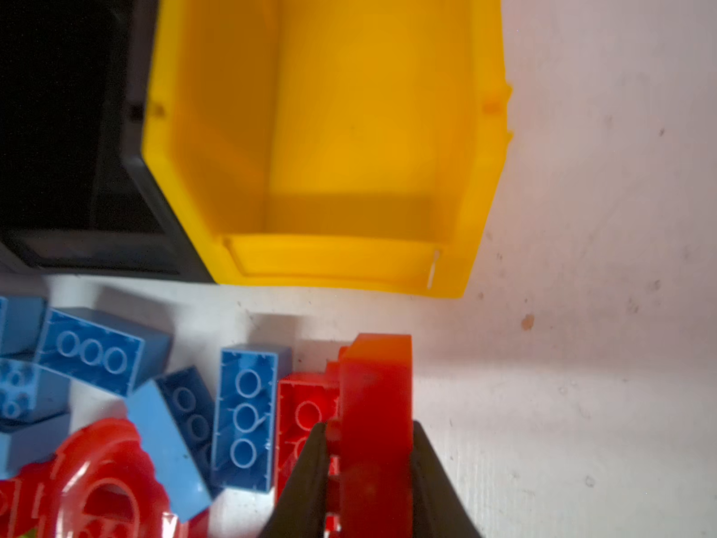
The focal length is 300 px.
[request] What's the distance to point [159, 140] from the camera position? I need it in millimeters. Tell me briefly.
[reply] It's 107 millimeters away.
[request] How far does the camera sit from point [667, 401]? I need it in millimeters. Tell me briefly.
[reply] Somewhere near 146 millimeters.
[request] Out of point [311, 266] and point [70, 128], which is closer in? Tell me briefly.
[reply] Point [311, 266] is closer.
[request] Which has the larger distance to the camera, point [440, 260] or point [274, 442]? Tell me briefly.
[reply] It's point [274, 442].
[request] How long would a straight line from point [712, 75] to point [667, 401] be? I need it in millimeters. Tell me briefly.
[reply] roughly 158 millimeters
